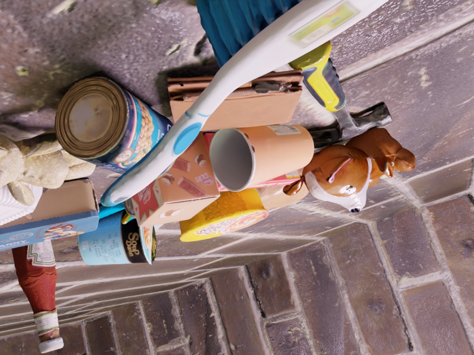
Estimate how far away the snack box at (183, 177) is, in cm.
60.9
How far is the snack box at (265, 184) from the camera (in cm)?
67.3
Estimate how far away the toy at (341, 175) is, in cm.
78.8
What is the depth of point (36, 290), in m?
0.71
